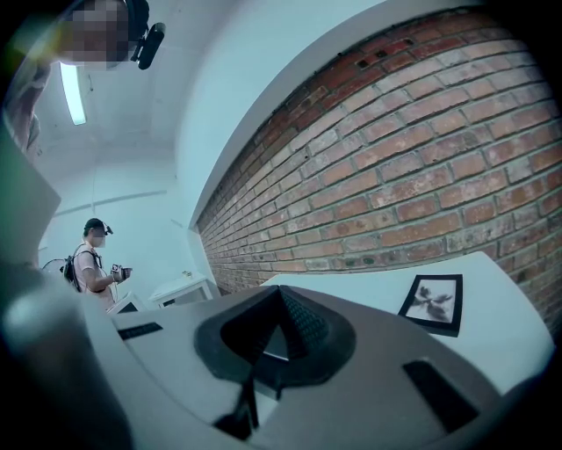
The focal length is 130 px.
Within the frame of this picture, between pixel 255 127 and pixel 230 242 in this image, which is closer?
pixel 255 127

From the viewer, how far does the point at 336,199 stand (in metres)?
0.40

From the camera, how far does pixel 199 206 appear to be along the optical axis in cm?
116.5

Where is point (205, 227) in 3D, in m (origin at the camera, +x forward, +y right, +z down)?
(1.480, -0.921, 0.053)

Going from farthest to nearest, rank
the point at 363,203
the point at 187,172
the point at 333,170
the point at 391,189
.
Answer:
the point at 187,172 > the point at 333,170 > the point at 363,203 > the point at 391,189

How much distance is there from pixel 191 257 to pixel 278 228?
70.89 inches

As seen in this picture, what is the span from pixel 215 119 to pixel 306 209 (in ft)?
2.31

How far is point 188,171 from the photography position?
3.755 ft

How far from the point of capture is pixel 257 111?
414mm

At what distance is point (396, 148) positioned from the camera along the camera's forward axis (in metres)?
0.25

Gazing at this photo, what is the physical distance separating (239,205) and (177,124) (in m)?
2.17

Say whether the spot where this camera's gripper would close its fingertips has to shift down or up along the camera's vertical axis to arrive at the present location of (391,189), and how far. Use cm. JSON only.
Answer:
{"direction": "up", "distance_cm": 14.1}

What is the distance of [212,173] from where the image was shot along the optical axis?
28.77 inches

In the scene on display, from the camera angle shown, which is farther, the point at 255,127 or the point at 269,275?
the point at 269,275

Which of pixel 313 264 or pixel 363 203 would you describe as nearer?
pixel 363 203

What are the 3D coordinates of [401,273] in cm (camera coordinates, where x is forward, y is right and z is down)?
(27.0, 32.0, 13.6)

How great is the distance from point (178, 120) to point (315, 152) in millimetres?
2444

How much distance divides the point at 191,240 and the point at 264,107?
199.5 centimetres

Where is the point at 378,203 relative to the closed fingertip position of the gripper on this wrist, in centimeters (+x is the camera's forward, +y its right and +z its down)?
(21.0, 27.5, -10.7)

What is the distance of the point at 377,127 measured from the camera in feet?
0.88

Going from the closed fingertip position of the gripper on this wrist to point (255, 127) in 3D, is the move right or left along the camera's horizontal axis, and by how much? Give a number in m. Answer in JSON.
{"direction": "left", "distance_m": 0.110}

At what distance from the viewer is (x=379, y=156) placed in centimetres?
28.7

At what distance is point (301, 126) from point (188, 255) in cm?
211.1

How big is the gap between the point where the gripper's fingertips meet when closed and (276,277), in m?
0.58

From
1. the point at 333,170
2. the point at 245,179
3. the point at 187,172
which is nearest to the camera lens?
the point at 333,170

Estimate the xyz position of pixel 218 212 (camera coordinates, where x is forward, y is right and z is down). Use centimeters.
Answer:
(109.2, -55.7, -9.3)

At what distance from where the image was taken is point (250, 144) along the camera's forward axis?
0.63 metres
